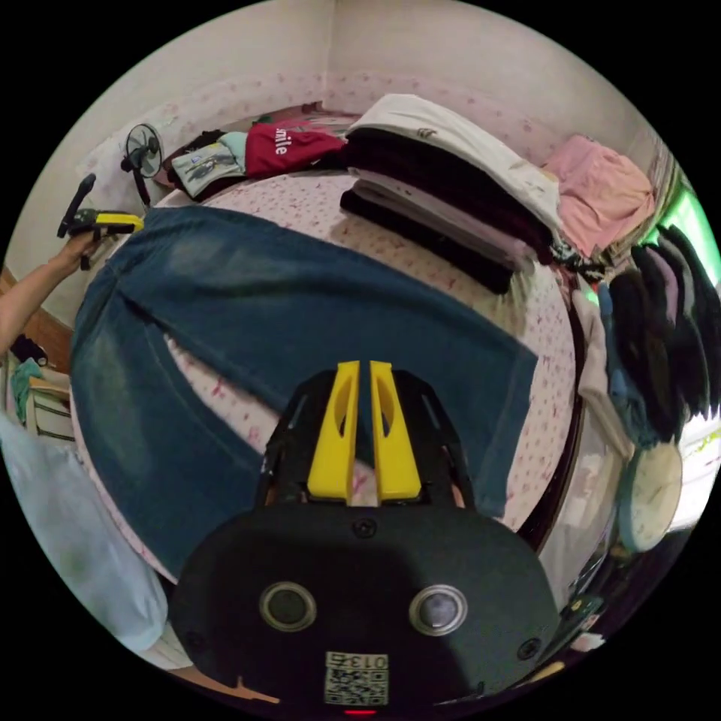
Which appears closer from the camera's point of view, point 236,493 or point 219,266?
point 236,493

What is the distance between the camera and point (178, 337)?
0.22 meters

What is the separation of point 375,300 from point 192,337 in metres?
0.24

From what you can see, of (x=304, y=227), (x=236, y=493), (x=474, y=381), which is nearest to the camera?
(x=236, y=493)

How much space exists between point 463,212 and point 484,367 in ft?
0.71

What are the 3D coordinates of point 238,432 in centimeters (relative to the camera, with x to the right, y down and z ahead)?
(-13.7, 7.3, 20.4)

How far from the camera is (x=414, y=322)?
0.864 feet

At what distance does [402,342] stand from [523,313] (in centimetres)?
25.6

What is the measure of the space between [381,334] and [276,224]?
0.913 ft

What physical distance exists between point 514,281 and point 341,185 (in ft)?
1.41

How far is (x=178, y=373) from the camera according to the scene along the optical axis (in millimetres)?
210

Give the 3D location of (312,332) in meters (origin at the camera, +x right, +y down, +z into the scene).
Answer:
(-0.059, -0.041, 0.245)

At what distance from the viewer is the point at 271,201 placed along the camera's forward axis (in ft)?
1.13

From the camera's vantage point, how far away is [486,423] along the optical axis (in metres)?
0.23

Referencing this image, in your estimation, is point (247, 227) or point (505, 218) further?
point (247, 227)

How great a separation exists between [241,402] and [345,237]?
29.8cm

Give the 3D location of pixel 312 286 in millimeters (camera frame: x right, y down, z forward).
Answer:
(-66, -107, 264)

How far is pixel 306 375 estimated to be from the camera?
22.7 centimetres

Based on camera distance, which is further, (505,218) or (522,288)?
(522,288)

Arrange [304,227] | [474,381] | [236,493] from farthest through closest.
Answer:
[304,227], [474,381], [236,493]

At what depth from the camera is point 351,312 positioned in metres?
0.26

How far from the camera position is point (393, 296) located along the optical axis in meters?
0.27

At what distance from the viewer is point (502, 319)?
0.30 m
